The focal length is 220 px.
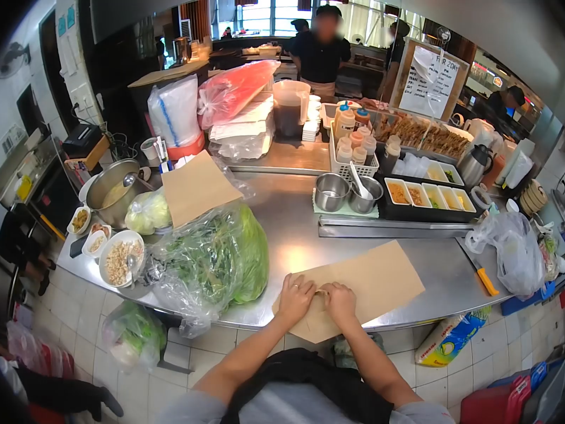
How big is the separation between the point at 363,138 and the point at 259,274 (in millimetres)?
607

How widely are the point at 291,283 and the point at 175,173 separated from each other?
1.896ft

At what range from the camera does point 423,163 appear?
72.3cm

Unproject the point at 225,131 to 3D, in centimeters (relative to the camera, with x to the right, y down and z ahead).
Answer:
(-21.3, -29.9, 75.0)

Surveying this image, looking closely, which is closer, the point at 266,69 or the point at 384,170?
the point at 384,170

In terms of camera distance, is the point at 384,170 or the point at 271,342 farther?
the point at 384,170

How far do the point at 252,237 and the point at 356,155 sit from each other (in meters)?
0.465

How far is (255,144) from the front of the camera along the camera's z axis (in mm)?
825

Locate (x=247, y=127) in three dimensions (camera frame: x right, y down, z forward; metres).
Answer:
(-0.132, -0.316, 0.761)

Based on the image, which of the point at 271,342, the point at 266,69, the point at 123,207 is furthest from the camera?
the point at 266,69

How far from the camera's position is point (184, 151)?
0.863 m

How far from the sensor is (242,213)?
631mm

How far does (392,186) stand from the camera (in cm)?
75.4

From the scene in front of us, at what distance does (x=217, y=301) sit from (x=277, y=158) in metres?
0.664

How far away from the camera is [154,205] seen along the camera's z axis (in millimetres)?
640

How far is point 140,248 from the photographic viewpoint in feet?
2.084

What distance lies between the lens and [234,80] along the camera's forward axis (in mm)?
759

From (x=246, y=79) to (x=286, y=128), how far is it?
0.307 metres

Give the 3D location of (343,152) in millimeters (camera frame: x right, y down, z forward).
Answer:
(211, -206, 715)

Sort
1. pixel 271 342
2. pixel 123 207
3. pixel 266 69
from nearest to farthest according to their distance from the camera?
pixel 271 342 → pixel 123 207 → pixel 266 69

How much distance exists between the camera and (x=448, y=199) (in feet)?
2.423

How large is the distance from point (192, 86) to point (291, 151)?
525mm
